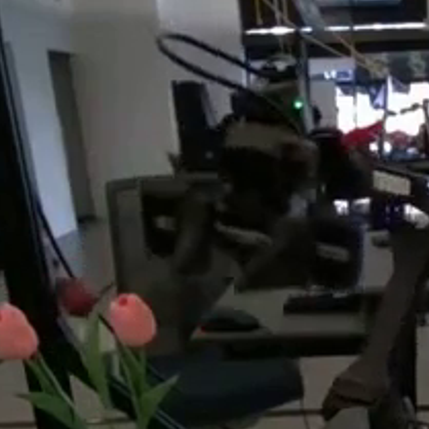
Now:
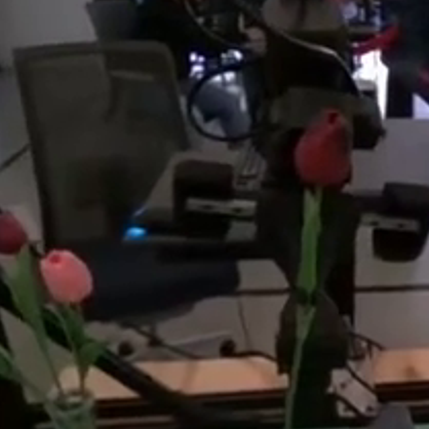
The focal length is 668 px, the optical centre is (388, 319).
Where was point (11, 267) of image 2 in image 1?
[81, 329]
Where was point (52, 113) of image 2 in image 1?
[136, 238]
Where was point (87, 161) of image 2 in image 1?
[164, 280]
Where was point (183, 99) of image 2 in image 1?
hidden
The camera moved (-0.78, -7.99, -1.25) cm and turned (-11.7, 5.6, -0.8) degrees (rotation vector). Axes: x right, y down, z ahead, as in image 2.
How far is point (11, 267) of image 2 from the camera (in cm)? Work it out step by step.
Match in image 1: (81, 329)
Lens distortion: small
With the camera's turn undone = (81, 329) rotated by (11.7, -5.6, 0.8) degrees = (-8, 183)
Disparity in y = 183 - 267 = -84 px
Pixels from centre = 183 - 319 = -136 px
Depth = (focal length × move down - pixels from centre × move ahead) / disparity = (668 × (-7.99) - (-136) × (-1.25)) / (-84) = (-5337.32 - 170) / (-84) = -5507.32 / (-84) = 65.6 cm
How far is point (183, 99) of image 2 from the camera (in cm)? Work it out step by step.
Match in image 1: hidden, so can't triangulate
Depth by eye ≈ 203.7 cm
